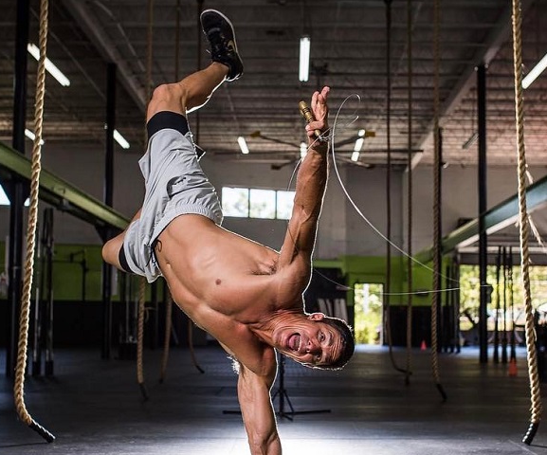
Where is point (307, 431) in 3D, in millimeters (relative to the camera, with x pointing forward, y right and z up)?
(5140, 239, -1433)

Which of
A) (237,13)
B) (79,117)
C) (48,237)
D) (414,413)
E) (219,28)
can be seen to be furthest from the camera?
(79,117)

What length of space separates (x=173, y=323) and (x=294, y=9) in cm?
862

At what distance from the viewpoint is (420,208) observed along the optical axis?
21.2m

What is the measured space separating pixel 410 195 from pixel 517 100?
3.51 metres

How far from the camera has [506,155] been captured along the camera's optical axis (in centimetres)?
2105

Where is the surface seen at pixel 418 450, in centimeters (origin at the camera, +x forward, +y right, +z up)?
(438, 86, -133)

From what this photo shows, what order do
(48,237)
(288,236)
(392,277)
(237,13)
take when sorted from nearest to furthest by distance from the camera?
(288,236) < (48,237) < (237,13) < (392,277)

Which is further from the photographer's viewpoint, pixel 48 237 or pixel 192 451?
pixel 48 237

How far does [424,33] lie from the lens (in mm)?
12952

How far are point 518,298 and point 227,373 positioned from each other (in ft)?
49.4

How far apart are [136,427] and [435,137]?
308 centimetres

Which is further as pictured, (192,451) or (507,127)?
(507,127)

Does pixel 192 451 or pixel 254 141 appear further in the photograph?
pixel 254 141

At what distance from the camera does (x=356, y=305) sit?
67.1 feet

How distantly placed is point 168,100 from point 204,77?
13.0 inches

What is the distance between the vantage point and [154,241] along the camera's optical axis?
289 cm

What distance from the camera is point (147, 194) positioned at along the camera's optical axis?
3.01 m

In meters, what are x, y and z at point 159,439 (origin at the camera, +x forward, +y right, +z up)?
(4.70, -0.73, -1.36)

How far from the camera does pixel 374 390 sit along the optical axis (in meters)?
7.98

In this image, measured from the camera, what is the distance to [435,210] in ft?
17.4

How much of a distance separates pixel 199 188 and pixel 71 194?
6769mm

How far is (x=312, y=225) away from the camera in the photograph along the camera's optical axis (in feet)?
7.61
